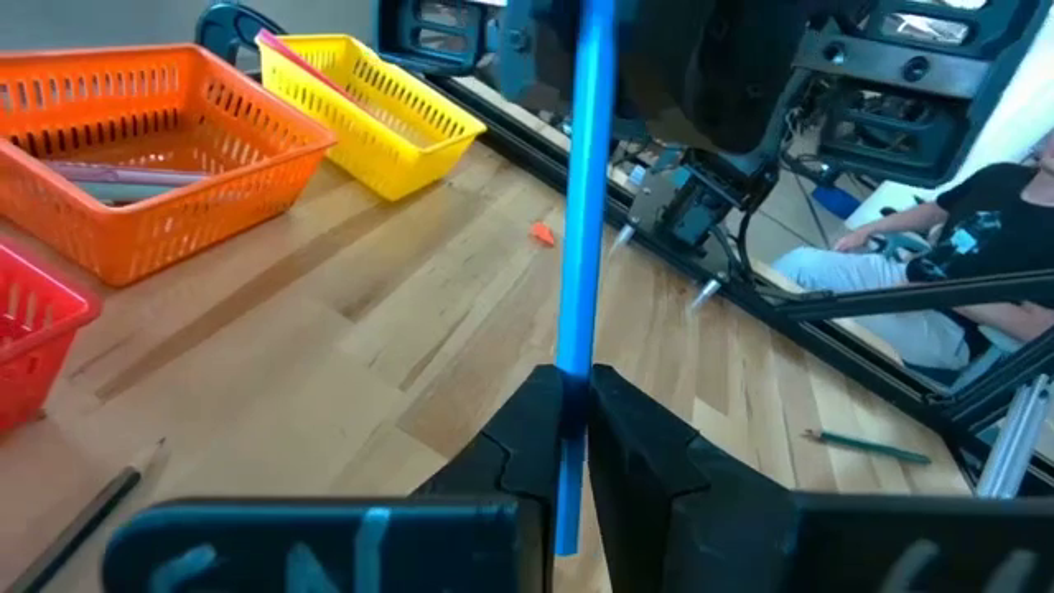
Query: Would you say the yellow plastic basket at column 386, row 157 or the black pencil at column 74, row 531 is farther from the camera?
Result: The yellow plastic basket
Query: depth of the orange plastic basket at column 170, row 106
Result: 330 mm
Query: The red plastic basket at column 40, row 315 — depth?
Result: 180 mm
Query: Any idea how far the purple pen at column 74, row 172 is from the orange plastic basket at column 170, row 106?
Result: 85 mm
